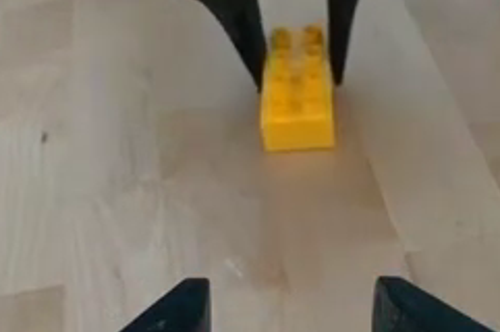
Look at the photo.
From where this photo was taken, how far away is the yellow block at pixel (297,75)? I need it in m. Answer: 0.306 m
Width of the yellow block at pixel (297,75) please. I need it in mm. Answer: 31 mm
